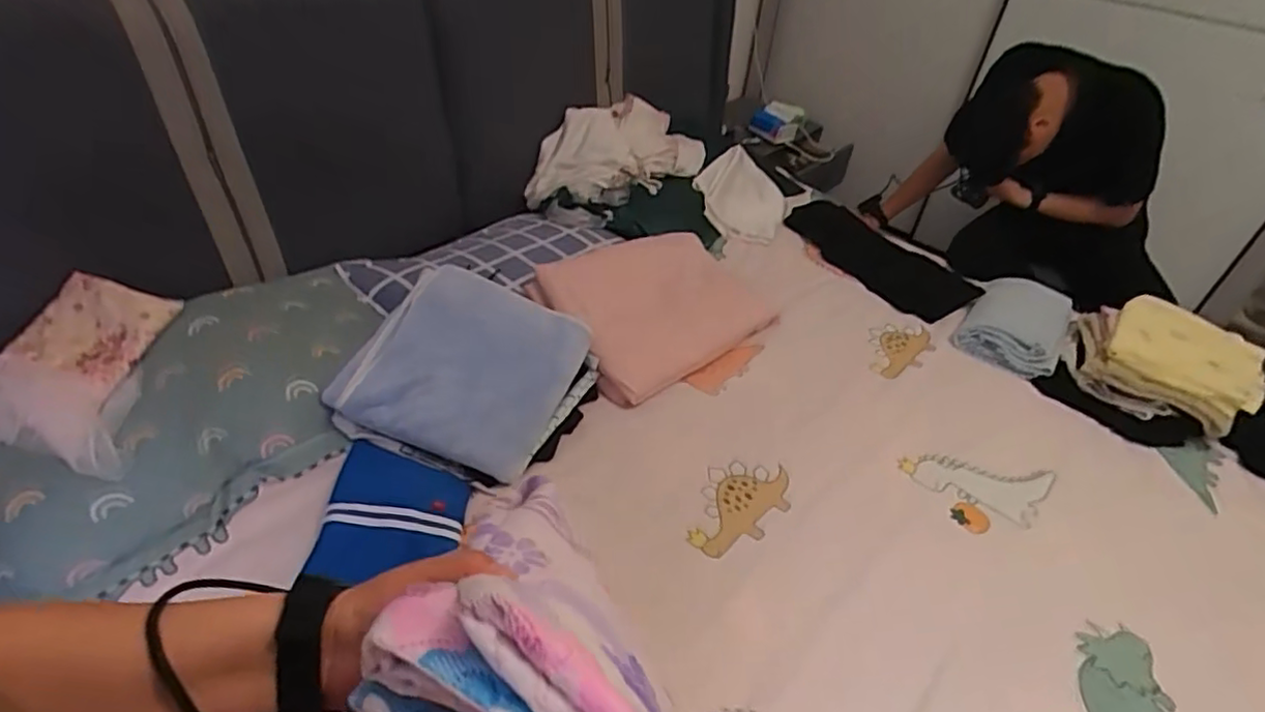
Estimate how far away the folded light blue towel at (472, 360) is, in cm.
115.9
